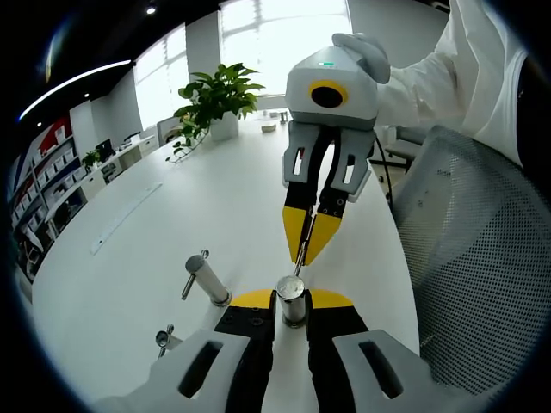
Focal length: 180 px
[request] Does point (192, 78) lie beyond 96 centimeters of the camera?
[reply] Yes.
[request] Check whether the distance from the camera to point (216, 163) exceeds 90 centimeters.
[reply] No.
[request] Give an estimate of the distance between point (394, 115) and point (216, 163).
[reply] 48 centimeters.
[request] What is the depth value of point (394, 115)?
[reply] 18 centimeters.
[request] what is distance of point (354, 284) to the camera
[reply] 18 centimeters.
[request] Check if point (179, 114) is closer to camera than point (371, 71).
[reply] No.
